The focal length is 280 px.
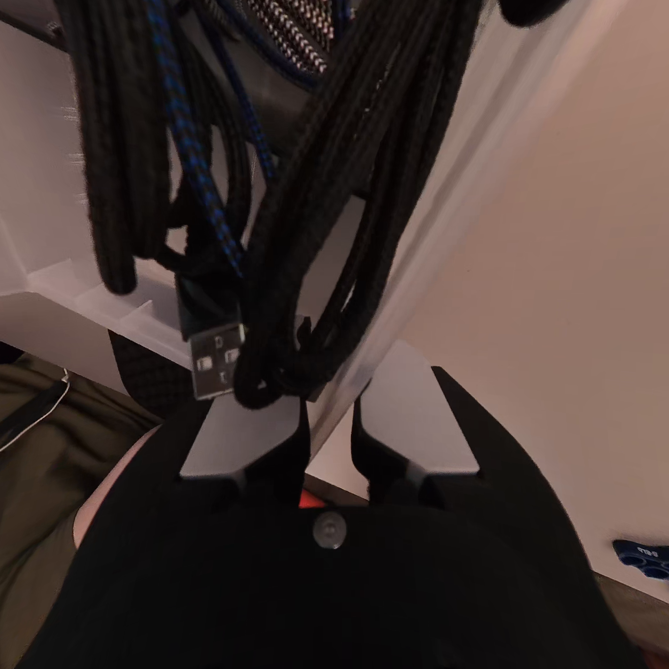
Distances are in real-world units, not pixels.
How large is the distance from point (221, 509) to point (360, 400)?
0.140ft

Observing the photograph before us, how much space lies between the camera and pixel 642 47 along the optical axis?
91 mm

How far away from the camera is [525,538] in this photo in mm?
52

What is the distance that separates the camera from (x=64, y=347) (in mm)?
326

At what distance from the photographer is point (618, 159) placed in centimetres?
10.7

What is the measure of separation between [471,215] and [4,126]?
239 millimetres

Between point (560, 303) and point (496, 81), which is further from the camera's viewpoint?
point (560, 303)

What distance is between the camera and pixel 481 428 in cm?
7.4

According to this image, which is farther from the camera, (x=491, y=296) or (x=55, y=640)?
(x=491, y=296)

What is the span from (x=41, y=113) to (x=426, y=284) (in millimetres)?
220

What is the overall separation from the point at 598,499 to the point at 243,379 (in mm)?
298

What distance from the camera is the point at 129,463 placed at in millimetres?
65

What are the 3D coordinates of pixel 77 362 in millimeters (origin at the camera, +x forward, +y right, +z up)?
(339, -310, -34)

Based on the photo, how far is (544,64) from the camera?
7.6 cm

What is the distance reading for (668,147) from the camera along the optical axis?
0.334ft

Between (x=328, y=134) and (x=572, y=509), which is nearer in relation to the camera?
(x=328, y=134)

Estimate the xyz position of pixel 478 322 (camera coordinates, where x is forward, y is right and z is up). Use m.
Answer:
(0.161, 0.083, 0.007)
